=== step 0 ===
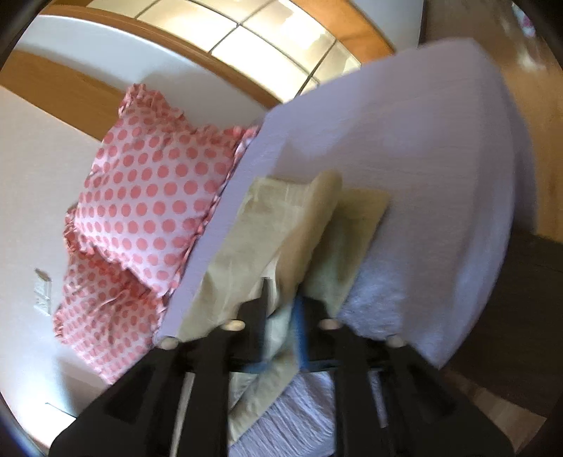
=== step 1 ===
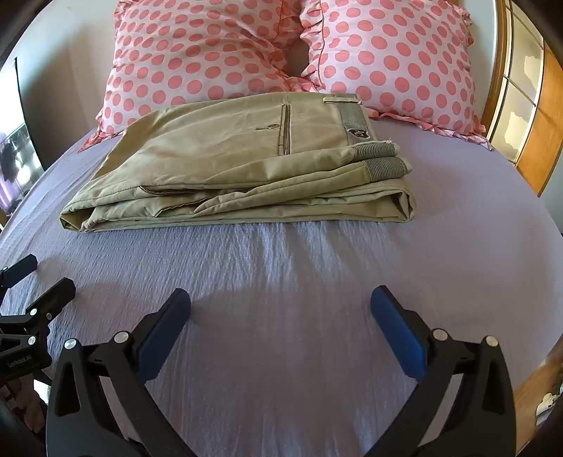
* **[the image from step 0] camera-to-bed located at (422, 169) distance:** 10.2 centimetres
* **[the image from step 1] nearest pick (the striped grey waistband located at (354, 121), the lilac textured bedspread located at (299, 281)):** The lilac textured bedspread
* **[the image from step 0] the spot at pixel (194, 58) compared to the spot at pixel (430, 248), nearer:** The spot at pixel (430, 248)
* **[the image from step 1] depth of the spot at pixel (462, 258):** 12.6 centimetres
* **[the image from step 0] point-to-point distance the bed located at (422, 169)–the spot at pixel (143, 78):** 74.5 centimetres
